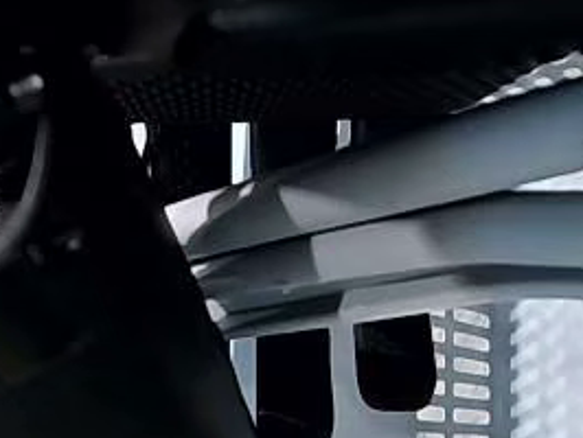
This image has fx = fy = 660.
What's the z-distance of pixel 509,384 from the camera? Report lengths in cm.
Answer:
Close to 34.2 centimeters.
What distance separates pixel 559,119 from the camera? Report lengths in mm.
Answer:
About 81 millimeters from the camera.
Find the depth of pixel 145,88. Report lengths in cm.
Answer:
Close to 6.6 centimeters.
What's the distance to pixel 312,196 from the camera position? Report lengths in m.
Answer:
Around 0.088 meters.
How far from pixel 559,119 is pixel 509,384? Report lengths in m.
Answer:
It comes to 0.290 meters.
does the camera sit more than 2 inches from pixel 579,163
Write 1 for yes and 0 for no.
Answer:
1
